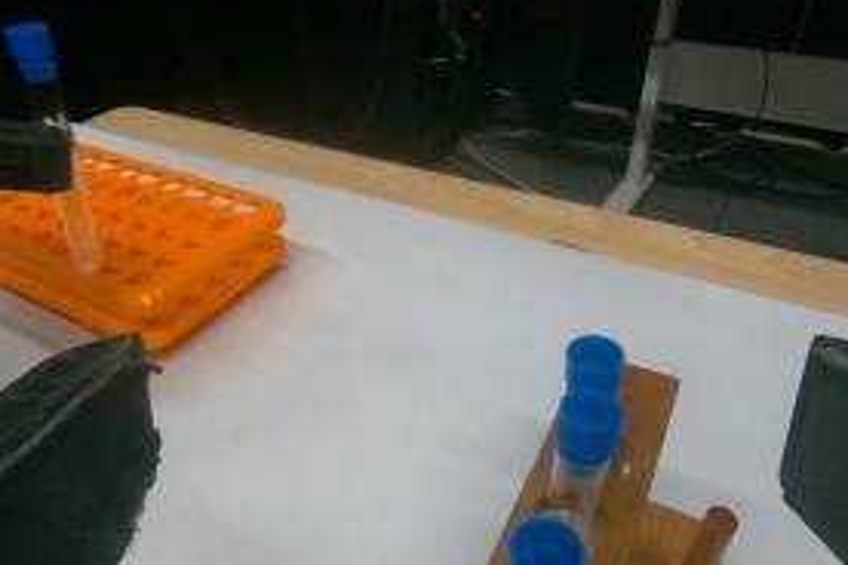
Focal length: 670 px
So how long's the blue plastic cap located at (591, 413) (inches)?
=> about 0.8 in
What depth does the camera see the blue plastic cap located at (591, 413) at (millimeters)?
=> about 172 mm
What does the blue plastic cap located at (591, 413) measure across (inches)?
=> about 0.6 in
